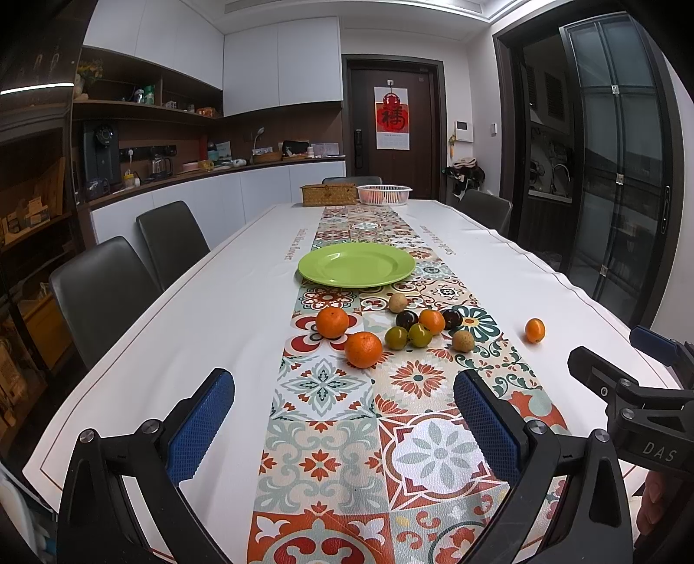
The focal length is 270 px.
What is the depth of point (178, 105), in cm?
139.5
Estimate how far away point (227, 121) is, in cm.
186.7
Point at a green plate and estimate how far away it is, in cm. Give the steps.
Position in the image: (343, 265)
Edges: (298, 265), (414, 265)
Span in pixels = 414 - 298 = 116 px
Actual span: about 21.8 cm
Depth = focal length * actual span / span in pixels = 270 * 21.8 / 116 = 50.7 cm
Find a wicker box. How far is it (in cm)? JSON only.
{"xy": [316, 195], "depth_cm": 118.9}
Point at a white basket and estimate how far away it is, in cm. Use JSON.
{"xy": [372, 195], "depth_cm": 117.2}
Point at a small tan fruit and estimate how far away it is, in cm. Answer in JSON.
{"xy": [463, 341], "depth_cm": 28.4}
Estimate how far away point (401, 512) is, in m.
0.141
